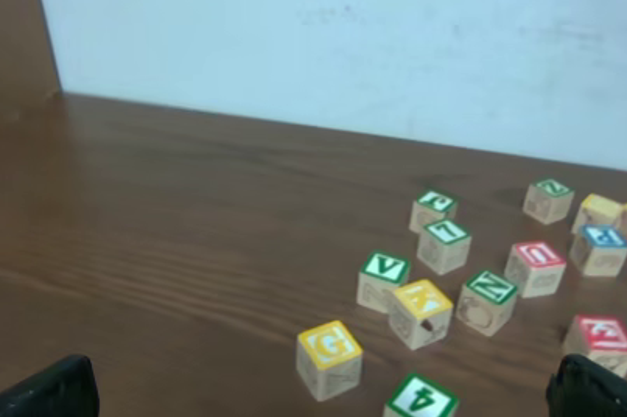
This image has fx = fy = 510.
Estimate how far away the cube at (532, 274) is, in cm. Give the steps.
Actual span ≈ 4.5 cm
Endpoints: (525, 298), (543, 243)
Span in pixels = √((543 − 525)² + (298 − 243)²) = 58 px
Depth = focal length × actual span ÷ span in pixels = 510 × 4.5 ÷ 58 = 39.6 cm
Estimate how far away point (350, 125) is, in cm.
63.3
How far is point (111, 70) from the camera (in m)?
0.68
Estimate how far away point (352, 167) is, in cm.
55.6
